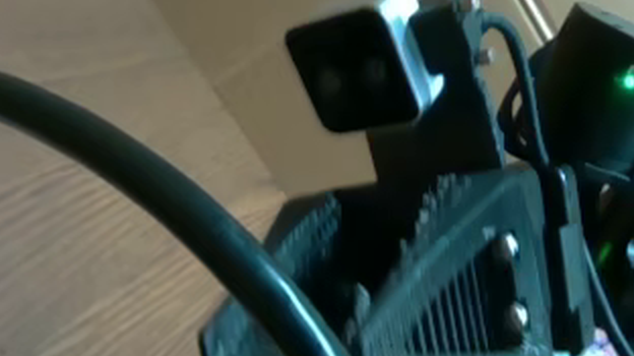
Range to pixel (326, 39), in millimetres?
Roughly 215 mm.
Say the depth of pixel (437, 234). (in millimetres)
172 mm from the camera.
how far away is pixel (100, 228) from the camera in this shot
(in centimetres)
It's roughly 63.8 cm from the lens.
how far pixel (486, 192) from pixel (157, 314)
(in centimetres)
About 51.1 cm, straight-line.
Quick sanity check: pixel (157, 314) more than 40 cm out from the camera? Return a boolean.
true
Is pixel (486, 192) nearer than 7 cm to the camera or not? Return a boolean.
false
